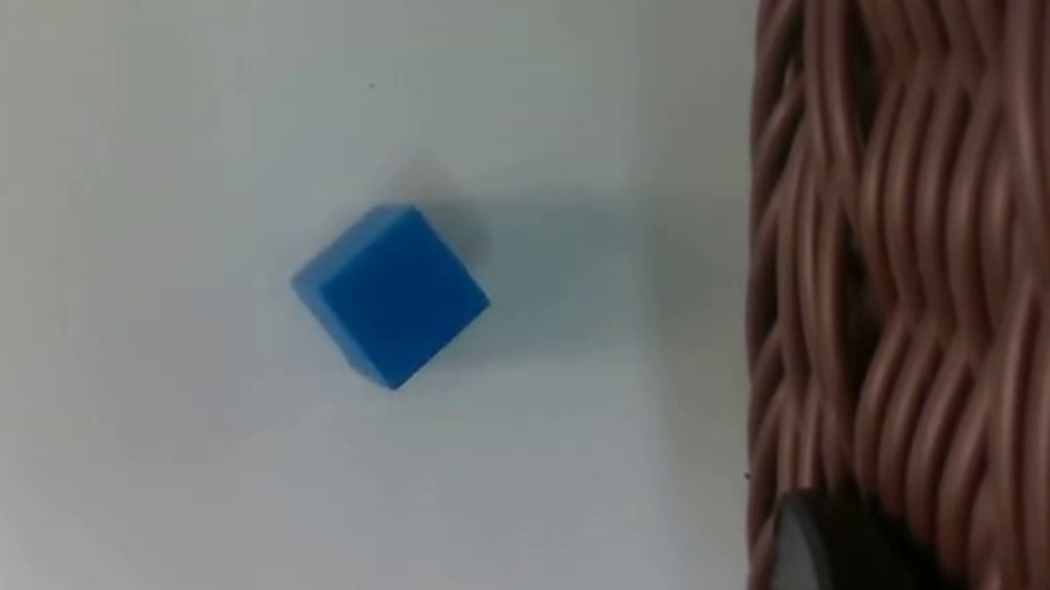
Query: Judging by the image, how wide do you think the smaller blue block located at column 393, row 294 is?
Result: about 1.4 in
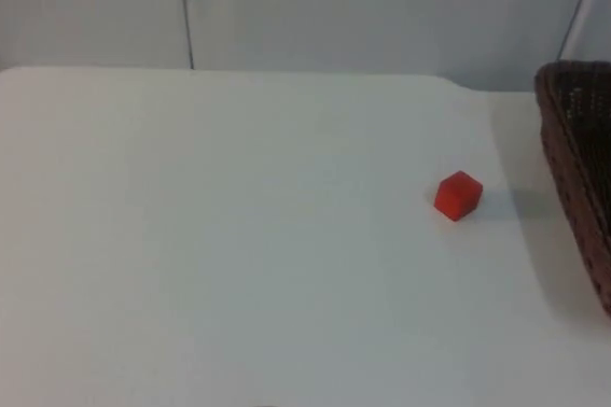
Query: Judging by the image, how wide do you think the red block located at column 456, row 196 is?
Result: about 1.6 in
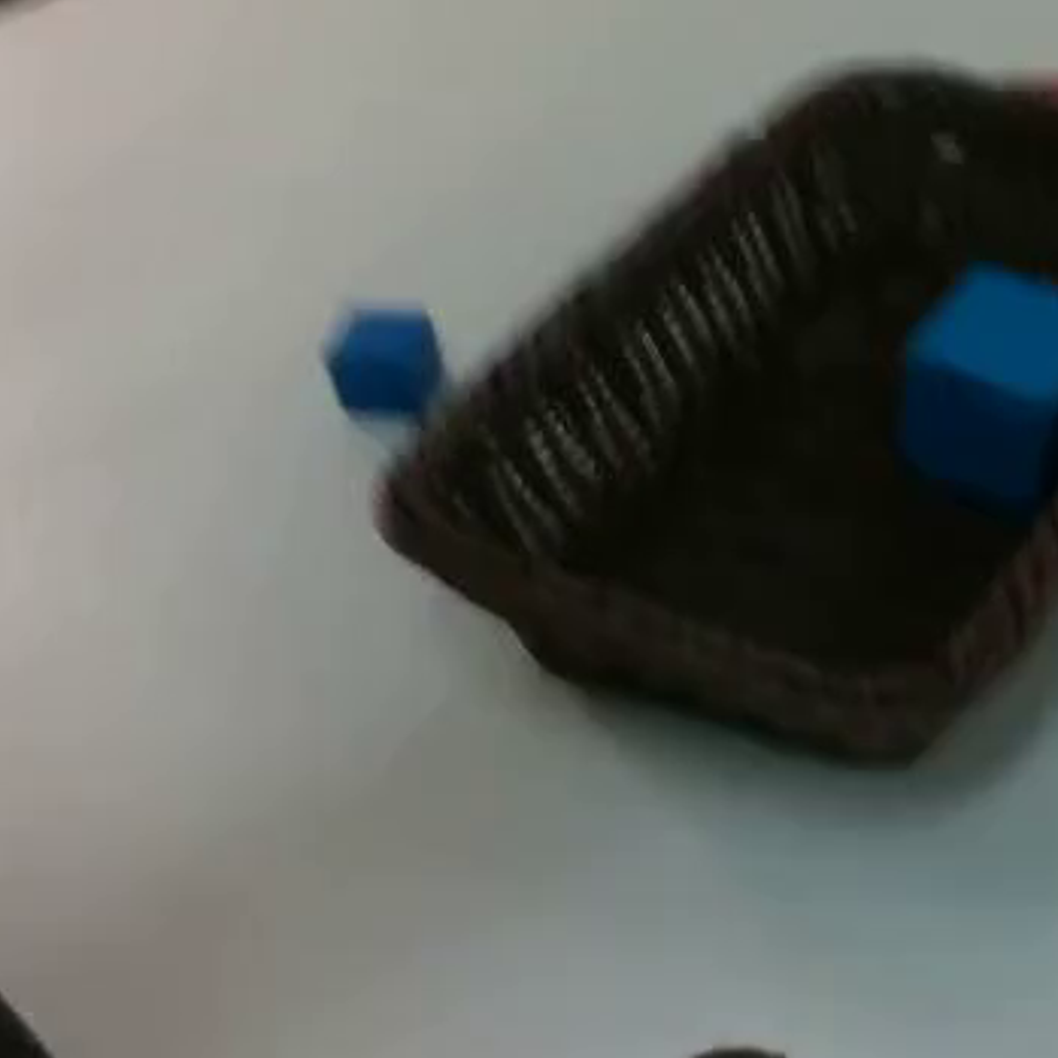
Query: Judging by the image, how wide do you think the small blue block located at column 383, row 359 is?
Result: about 1.5 in
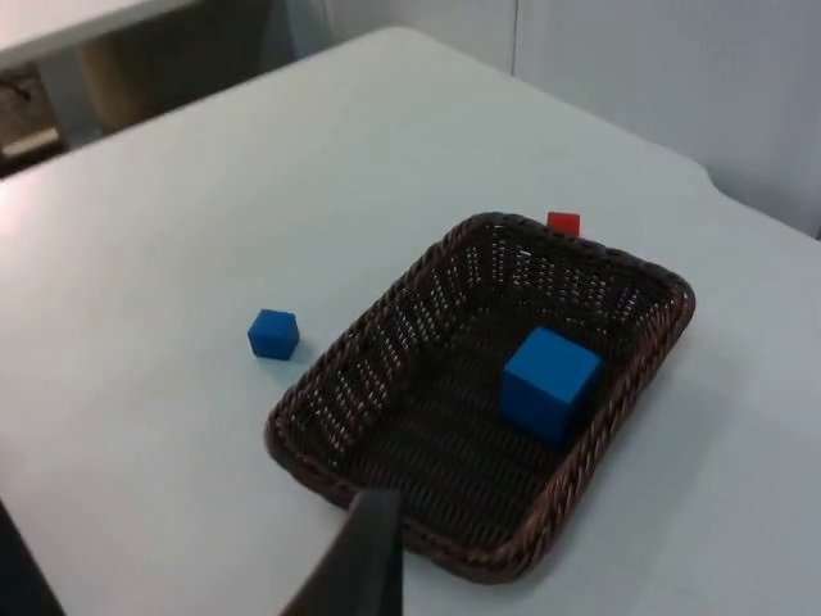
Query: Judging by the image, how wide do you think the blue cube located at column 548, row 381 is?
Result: about 2.1 in
